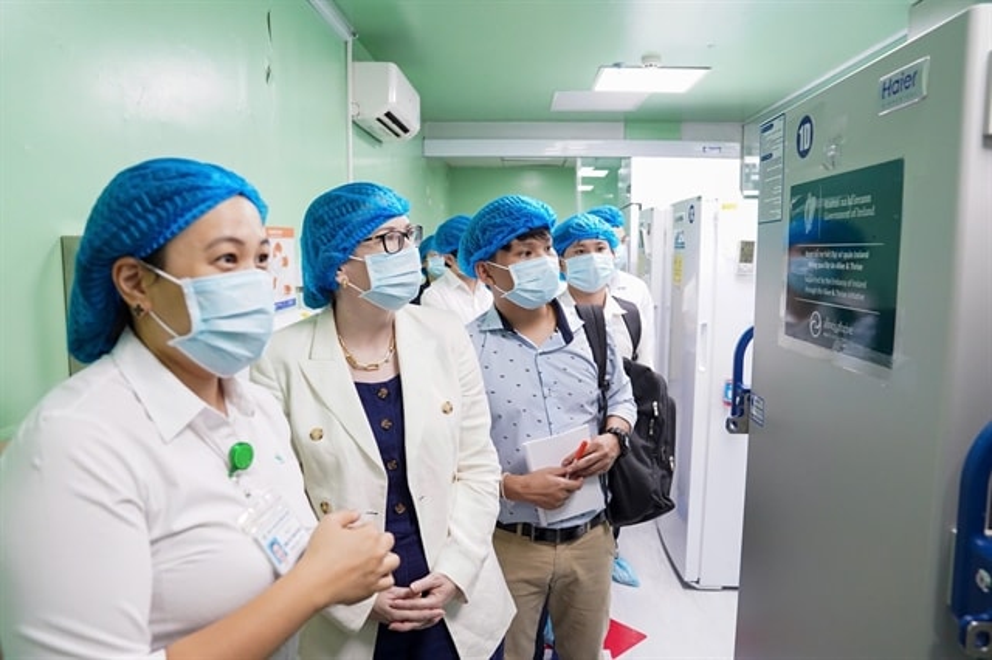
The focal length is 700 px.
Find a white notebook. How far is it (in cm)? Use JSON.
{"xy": [554, 459], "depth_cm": 143.0}
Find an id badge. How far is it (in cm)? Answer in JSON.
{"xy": [275, 530], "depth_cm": 88.1}
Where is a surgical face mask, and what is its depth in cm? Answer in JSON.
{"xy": [223, 319], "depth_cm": 88.0}
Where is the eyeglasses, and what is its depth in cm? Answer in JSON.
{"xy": [397, 239], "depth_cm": 128.1}
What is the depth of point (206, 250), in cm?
87.0
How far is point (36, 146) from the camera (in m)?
1.128
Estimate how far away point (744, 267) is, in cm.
237.2
